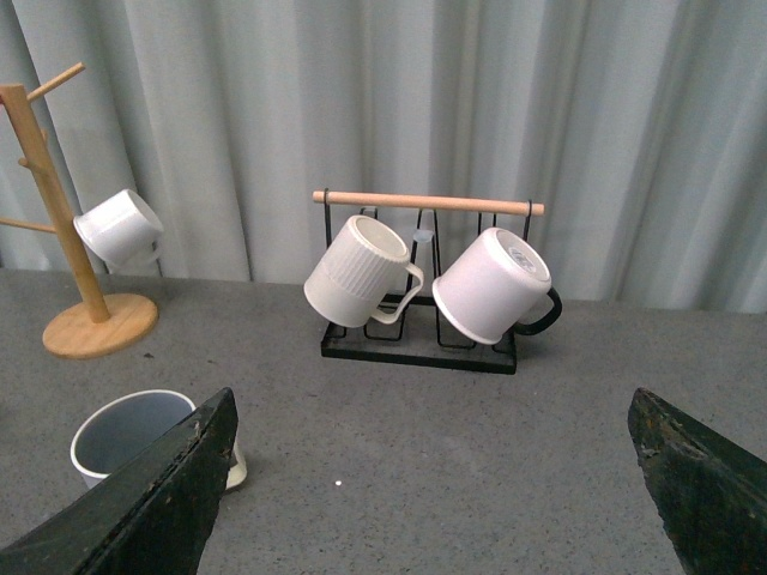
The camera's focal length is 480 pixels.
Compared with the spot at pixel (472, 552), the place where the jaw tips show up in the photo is higher.
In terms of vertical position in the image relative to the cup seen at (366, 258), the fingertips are further down.
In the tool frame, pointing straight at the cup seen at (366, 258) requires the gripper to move down.
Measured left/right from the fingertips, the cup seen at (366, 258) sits 2.7 cm left.
